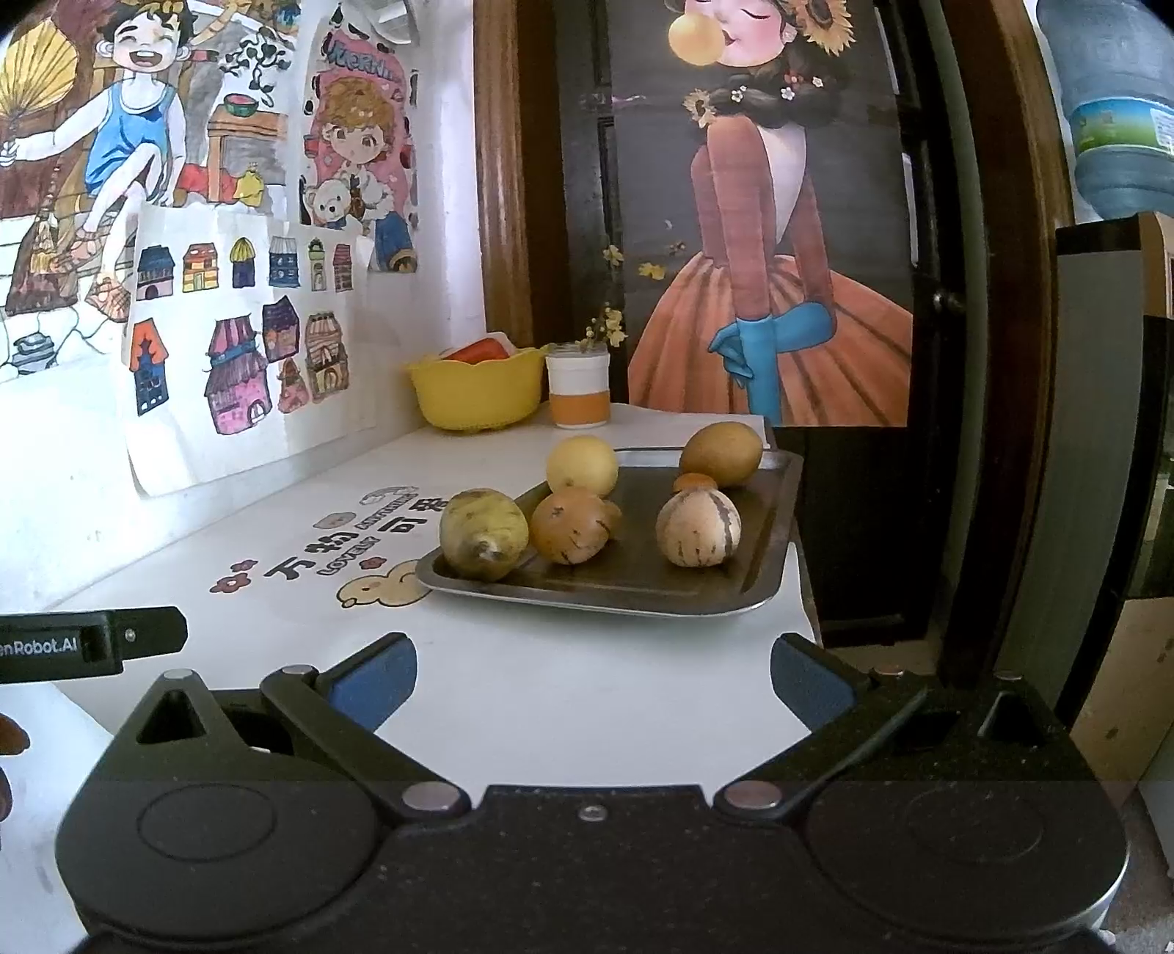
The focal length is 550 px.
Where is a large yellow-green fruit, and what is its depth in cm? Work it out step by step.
Location: (483, 525)
Edges: (484, 489), (484, 581)
Span in the image = 581 − 489 = 92 px
Real span ≈ 5.2 cm
Distance = focal length × real span ÷ span in the image = 550 × 5.2 ÷ 92 = 31.1 cm
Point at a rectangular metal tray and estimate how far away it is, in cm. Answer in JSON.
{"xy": [629, 577], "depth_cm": 30.5}
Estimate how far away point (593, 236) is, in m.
0.962
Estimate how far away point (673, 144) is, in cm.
88.3
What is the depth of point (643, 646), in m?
0.248
